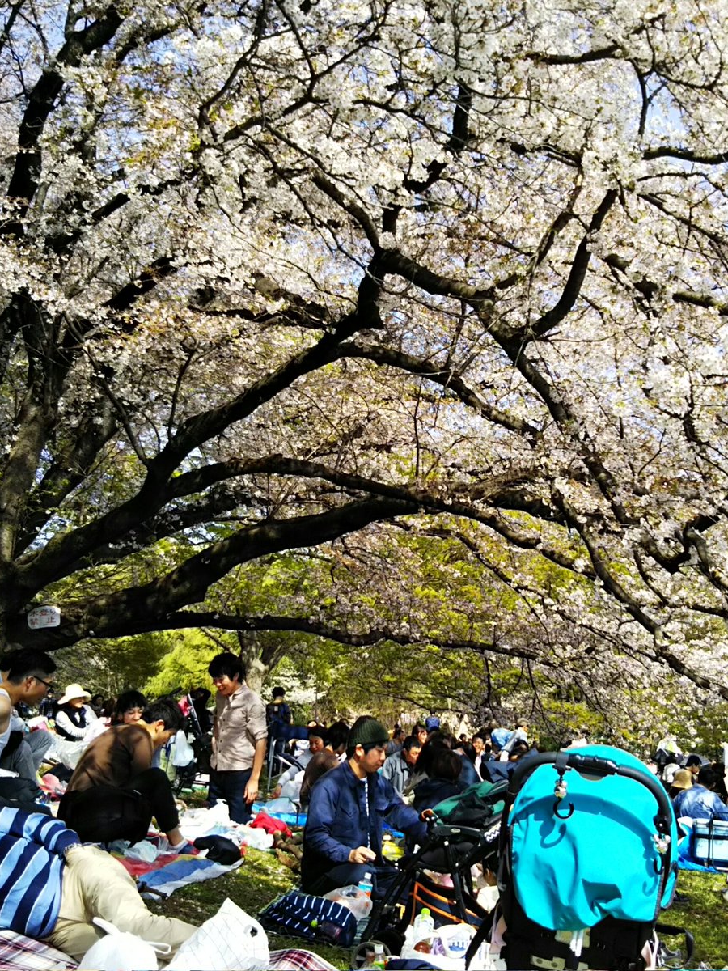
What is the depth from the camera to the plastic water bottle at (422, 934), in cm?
490.6
